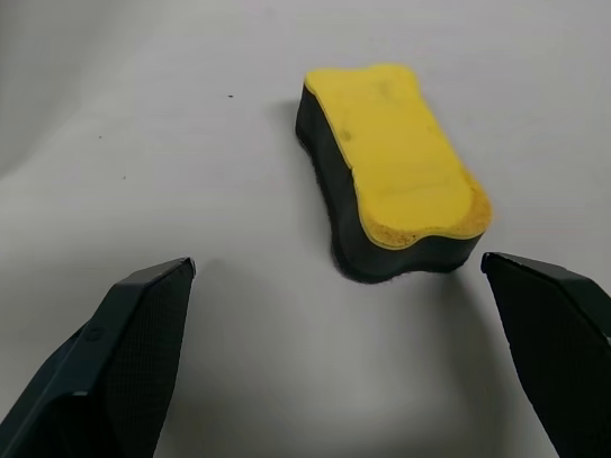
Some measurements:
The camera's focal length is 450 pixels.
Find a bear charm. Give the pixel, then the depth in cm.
Bear charm not visible

What is the distance between the camera and the point at (x=330, y=263), in cm?
Approx. 11.3 cm

Find an eraser and give the pixel.
(x=393, y=167)

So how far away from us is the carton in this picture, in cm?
No carton visible

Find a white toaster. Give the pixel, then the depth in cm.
Not visible

